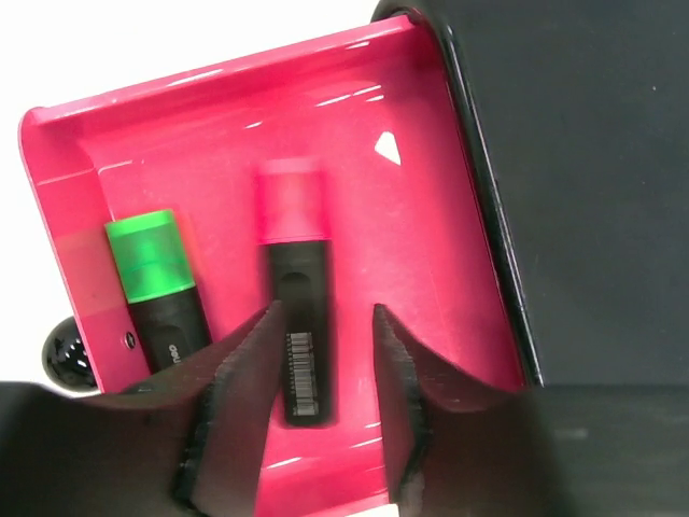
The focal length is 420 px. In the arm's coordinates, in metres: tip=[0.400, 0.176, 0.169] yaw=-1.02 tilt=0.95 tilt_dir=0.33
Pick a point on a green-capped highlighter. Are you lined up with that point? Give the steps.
Green-capped highlighter: at (164, 301)
Where the gripper would land if it went straight down: (315, 308)
Gap right in the picture ≈ -0.056 m
Gap up in the picture ≈ 0.002 m
Picture right, in the arm's axes = (cos(yaw), sin(yaw)) = (cos(-1.02), sin(-1.02)) = (0.523, -0.852)
Picture up, in the arm's axes = (-sin(yaw), cos(yaw)) = (0.852, 0.523)
Move = gap right · picture right + gap up · picture up = -0.056 · (0.523, -0.852) + 0.002 · (0.852, 0.523) = (-0.028, 0.049) m
Goal = tip + move = (0.400, 0.176) + (-0.028, 0.049) = (0.372, 0.225) m
Distance to move = √((-0.028)² + 0.049²) = 0.056 m
Lined up (within 0.02 m)? 0.056 ≥ 0.02, so no
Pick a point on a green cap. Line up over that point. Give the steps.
Green cap: at (146, 247)
Where the gripper would land if it went straight down: (315, 308)
Gap right in the picture ≈ -0.064 m
Gap up in the picture ≈ 0.023 m
Picture right, in the arm's axes = (cos(yaw), sin(yaw)) = (cos(-1.02), sin(-1.02)) = (0.523, -0.852)
Picture up, in the arm's axes = (-sin(yaw), cos(yaw)) = (0.852, 0.523)
Move = gap right · picture right + gap up · picture up = -0.064 · (0.523, -0.852) + 0.023 · (0.852, 0.523) = (-0.014, 0.067) m
Goal = tip + move = (0.400, 0.176) + (-0.014, 0.067) = (0.386, 0.243) m
Distance to move = √((-0.014)² + 0.067²) = 0.068 m
Lined up already (within 0.02 m)? 0.068 ≥ 0.02, so no
